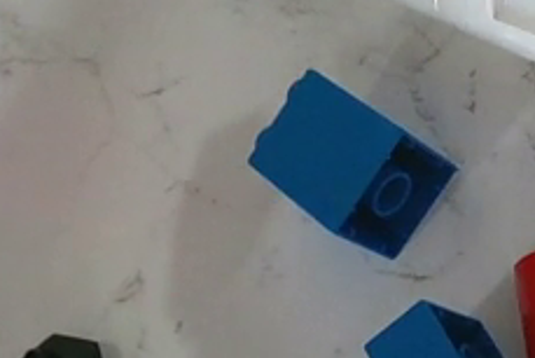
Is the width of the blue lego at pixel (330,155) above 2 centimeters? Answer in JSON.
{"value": true}
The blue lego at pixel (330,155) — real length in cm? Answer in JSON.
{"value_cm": 4.8}
